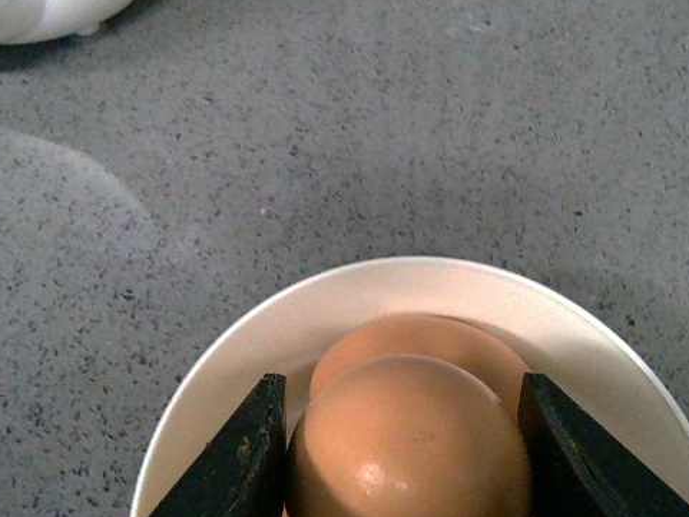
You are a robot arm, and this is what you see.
Prompt: Which of point (159, 76) or the egg seen at (408, 481) is the shorter distance from the camera? Tell me briefly.
Response: It looks like the egg seen at (408, 481) is nearer.

Prompt: How far away from the viewer does point (532, 470) sit? Tell me briefly.
Response: Approximately 8.6 cm.

Prompt: Estimate depth: point (682, 247). Tell me briefly.
Response: Looks like 18.7 cm.

Prompt: Quick sanity check: point (343, 388) more than 17 cm out from the camera? Return a boolean.
Response: false

Prompt: How far away from the viewer does point (576, 511) sit? Tell me briefly.
Response: Maybe 7.4 cm.

Prompt: Who is nearer to the camera, point (662, 466) or point (557, 245)? Tell me briefly.
Response: I'd say point (662, 466).

Prompt: Distance from point (576, 511) to the egg seen at (408, 481)? Tell me briefly.
Response: Around 2.2 cm.

Prompt: If you stretched a string from point (557, 245) straight to point (532, 470), how long would it be? Tell me briefly.
Response: That's roughly 12.0 cm.

